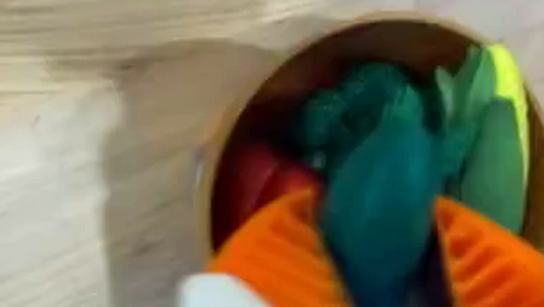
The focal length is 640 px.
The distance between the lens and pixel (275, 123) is 27.1 centimetres.
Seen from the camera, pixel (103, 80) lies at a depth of 31.6 centimetres.
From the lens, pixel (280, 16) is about 34.5 centimetres away.
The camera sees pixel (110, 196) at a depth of 31.2 centimetres.
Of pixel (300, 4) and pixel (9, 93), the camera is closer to pixel (9, 93).
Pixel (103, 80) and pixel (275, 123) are 9.8 centimetres apart.
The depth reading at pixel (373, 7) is 36.0 centimetres.
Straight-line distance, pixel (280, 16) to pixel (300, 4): 1.3 centimetres.
